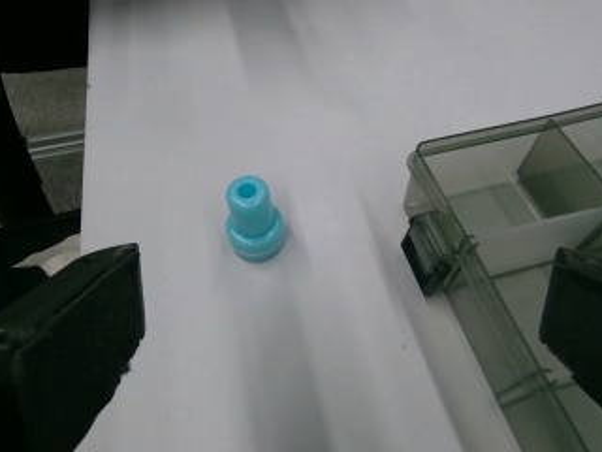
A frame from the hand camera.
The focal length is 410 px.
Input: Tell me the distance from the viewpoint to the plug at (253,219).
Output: 6.7 inches
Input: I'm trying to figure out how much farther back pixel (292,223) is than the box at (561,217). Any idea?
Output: 2.1 inches
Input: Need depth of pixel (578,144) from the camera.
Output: 7.8 inches
